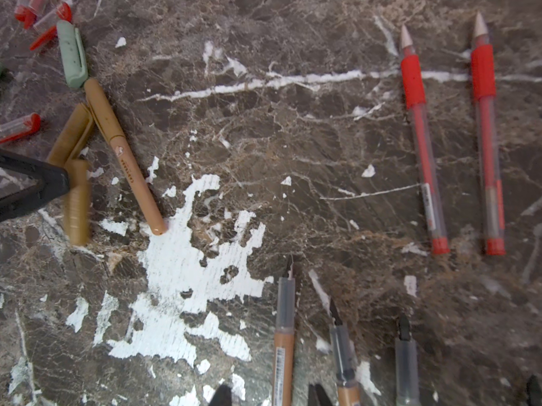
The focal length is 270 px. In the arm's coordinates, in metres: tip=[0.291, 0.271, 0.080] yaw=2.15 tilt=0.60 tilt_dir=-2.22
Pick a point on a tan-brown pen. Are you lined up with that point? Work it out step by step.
Tan-brown pen: at (287, 284)
Going straight down, the gripper lands at: (292, 329)
Gap right in the image ≈ -0.004 m
Gap up in the image ≈ 0.024 m
Image right, in the arm's axes = (cos(yaw), sin(yaw)) = (cos(2.15), sin(2.15)) = (-0.547, 0.837)
Image up, in the arm's axes = (-sin(yaw), cos(yaw)) = (-0.837, -0.547)
Move = gap right · image right + gap up · image up = -0.004 · (-0.547, 0.837) + 0.024 · (-0.837, -0.547) = (-0.018, -0.016) m
Target = tip + move = (0.291, 0.271) + (-0.018, -0.016) = (0.273, 0.255) m
Distance to move = √((-0.018)² + (-0.016)²) = 0.024 m
Lined up (within 0.02 m)? 0.024 ≥ 0.02, so no
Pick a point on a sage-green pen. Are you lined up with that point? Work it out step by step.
Sage-green pen: at (408, 393)
Going straight down, the gripper lands at: (292, 329)
Gap right in the image ≈ 0.061 m
Gap up in the image ≈ -0.027 m
Image right, in the arm's axes = (cos(yaw), sin(yaw)) = (cos(2.15), sin(2.15)) = (-0.547, 0.837)
Image up, in the arm's axes = (-sin(yaw), cos(yaw)) = (-0.837, -0.547)
Move = gap right · image right + gap up · image up = 0.061 · (-0.547, 0.837) + (-0.027) · (-0.837, -0.547) = (-0.011, 0.066) m
Target = tip + move = (0.291, 0.271) + (-0.011, 0.066) = (0.280, 0.337) m
Distance to move = √((-0.011)² + 0.066²) = 0.067 m
Lined up (within 0.02 m)? 0.067 ≥ 0.02, so no
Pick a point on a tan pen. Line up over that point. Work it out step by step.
Tan pen: at (102, 111)
Going straight down, the gripper lands at: (292, 329)
Gap right in the image ≈ -0.149 m
Gap up in the image ≈ 0.144 m
Image right, in the arm's axes = (cos(yaw), sin(yaw)) = (cos(2.15), sin(2.15)) = (-0.547, 0.837)
Image up, in the arm's axes = (-sin(yaw), cos(yaw)) = (-0.837, -0.547)
Move = gap right · image right + gap up · image up = -0.149 · (-0.547, 0.837) + 0.144 · (-0.837, -0.547) = (-0.039, -0.203) m
Target = tip + move = (0.291, 0.271) + (-0.039, -0.203) = (0.252, 0.068) m
Distance to move = √((-0.039)² + (-0.203)²) = 0.207 m
Lined up to begin with (within 0.02 m)? 0.207 ≥ 0.02, so no
